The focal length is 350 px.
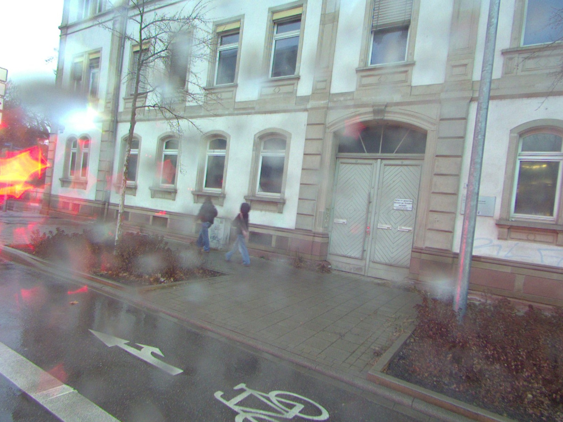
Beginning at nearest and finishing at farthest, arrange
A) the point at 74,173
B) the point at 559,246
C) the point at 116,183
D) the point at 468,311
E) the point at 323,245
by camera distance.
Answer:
the point at 468,311 → the point at 559,246 → the point at 323,245 → the point at 116,183 → the point at 74,173

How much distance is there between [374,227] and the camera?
9.50 m

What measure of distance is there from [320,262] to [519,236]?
4.72 metres

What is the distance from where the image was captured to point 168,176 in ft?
46.0

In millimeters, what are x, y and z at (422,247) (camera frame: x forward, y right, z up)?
(8413, 3411, -865)

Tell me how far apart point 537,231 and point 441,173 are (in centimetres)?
225

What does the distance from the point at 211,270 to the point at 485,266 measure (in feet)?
20.2

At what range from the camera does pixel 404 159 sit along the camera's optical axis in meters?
9.21

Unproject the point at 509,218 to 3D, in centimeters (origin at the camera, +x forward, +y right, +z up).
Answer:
(756, 496, -17)

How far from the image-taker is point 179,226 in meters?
12.8

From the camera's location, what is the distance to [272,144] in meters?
11.1

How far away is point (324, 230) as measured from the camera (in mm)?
9994

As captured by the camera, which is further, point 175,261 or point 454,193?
point 454,193

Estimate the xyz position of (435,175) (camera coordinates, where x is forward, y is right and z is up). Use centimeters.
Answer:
(832, 369, 82)

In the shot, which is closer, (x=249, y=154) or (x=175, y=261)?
(x=175, y=261)

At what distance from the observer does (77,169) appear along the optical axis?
655 inches

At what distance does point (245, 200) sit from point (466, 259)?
649 cm

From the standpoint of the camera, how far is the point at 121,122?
1517 cm

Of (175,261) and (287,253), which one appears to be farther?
(287,253)

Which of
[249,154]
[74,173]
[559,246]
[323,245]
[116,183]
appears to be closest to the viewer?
[559,246]

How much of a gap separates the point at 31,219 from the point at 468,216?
1663 centimetres

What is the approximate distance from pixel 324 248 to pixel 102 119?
1174 cm

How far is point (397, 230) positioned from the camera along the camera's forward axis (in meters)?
9.19
